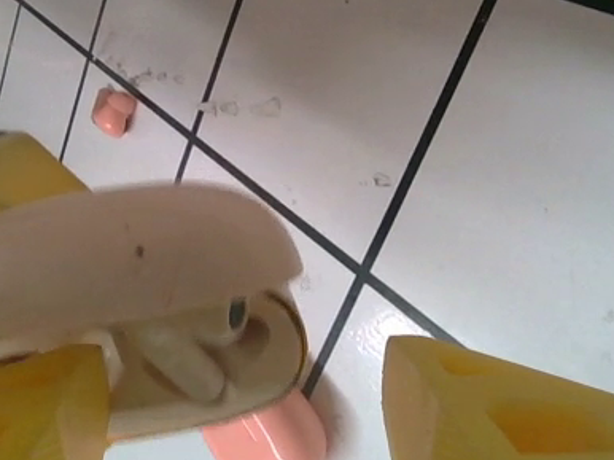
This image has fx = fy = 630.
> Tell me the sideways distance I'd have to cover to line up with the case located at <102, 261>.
17 mm to the left.
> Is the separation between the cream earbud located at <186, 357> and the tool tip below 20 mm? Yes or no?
Yes.
